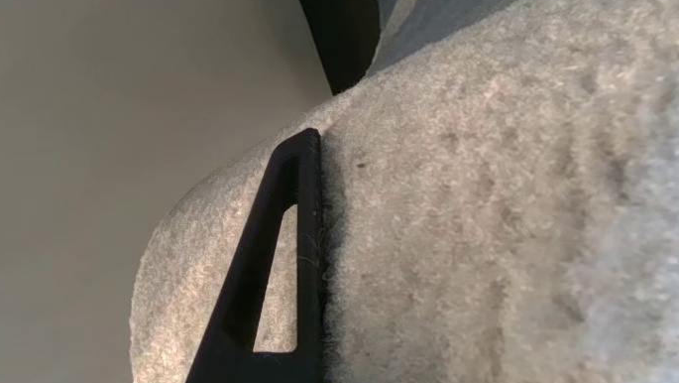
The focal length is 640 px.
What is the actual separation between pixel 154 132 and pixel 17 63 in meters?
0.081

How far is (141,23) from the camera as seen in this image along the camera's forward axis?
0.266m

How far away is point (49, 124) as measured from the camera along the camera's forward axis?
0.850ft

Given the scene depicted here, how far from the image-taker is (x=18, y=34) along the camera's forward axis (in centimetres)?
22.8

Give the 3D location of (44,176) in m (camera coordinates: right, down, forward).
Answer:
(-0.129, -0.007, 0.271)

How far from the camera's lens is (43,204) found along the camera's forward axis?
27.8 cm

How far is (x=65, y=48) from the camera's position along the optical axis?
24.6 cm

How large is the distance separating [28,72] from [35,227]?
0.253ft

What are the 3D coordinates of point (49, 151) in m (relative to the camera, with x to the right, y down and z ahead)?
(-0.124, -0.017, 0.266)

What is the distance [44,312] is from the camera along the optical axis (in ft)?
1.032

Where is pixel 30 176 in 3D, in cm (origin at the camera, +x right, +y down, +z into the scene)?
(-13.2, -0.7, 26.5)

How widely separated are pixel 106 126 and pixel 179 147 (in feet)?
0.159

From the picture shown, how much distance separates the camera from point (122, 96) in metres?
0.280

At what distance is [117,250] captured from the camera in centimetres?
33.0

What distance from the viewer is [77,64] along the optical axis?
25.4cm
